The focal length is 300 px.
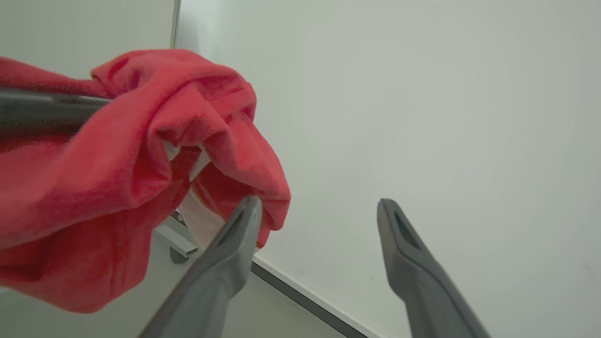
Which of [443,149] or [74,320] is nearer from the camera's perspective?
[443,149]

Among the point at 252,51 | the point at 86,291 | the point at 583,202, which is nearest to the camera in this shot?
the point at 86,291

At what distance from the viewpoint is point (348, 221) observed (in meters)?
0.74

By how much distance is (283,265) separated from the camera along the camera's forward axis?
0.91 meters

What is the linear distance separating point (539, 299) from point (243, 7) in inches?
39.40

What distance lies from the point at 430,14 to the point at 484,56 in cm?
13.6

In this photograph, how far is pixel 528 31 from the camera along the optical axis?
1.590ft

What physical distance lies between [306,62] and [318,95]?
90 mm

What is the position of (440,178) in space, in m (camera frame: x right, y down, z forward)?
(0.293, 0.020, 0.600)

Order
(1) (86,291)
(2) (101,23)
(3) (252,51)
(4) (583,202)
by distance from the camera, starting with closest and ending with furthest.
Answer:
1. (1) (86,291)
2. (4) (583,202)
3. (2) (101,23)
4. (3) (252,51)

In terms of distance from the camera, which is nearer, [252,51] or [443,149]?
[443,149]

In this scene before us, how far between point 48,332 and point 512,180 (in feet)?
3.42

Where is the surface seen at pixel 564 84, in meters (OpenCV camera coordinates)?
(0.441, -0.143, 0.462)

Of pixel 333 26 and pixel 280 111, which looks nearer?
pixel 333 26

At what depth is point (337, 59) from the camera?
713mm

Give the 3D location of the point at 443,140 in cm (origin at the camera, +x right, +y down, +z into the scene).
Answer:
(29.1, -5.8, 59.0)

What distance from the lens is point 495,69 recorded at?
1.710 ft

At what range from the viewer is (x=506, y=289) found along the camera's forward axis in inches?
21.44

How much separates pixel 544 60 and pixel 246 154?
1.934ft

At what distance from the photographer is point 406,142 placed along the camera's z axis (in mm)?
636

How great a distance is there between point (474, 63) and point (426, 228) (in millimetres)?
344

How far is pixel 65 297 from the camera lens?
0.11 metres

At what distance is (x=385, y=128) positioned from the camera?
0.66m
